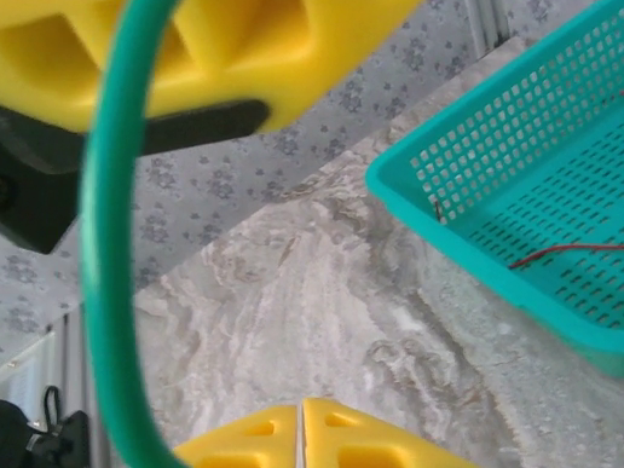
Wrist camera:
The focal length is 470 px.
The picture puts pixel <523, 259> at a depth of 40.4 cm.
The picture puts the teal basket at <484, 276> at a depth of 29.0 cm.
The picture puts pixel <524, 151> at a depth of 46.2 cm.
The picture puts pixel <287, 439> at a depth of 7.4 cm.
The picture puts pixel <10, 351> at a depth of 66.7 cm.
